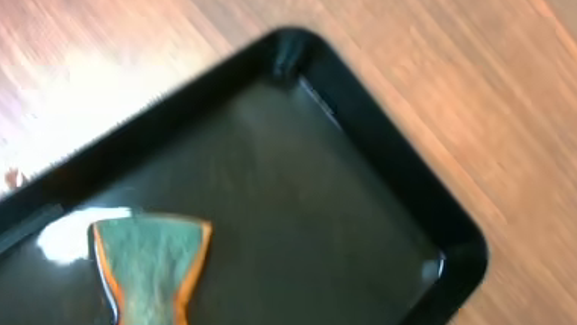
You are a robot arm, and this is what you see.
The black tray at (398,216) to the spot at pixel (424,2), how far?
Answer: 17.3 cm
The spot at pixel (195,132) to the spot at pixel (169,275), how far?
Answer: 8.9 cm
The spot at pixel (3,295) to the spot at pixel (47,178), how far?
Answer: 6.2 cm
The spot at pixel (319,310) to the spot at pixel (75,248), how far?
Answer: 13.2 cm
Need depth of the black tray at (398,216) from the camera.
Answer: 31.0 cm
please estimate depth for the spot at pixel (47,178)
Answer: 23.6 cm
